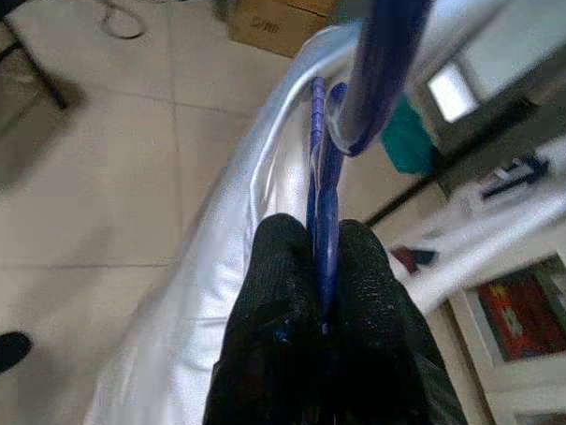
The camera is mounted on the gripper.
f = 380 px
Could you figure out which of the surface at [294, 109] and the surface at [518, 406] is farther away?
The surface at [518, 406]
Could you figure out which of the surface at [370, 293] and the surface at [534, 308] is farther away?
The surface at [534, 308]
Could you figure out which of the surface at [326, 267] and the surface at [118, 169] is farther away?
The surface at [118, 169]
how far is the surface at [518, 406] from the surface at [294, 109] in real life
No need to be exact.
~118 cm
Work out how far the surface at [173, 196] is from the camera's viewpoint. No need to be exact.
~96 cm
What is the true 3D distance from the surface at [534, 308] to the surface at [118, 169]? No need to be exact.
~117 cm
Estimate how far the surface at [173, 196] lies from the surface at [370, 293] in the physical scene. No need to be exact.
~94 cm
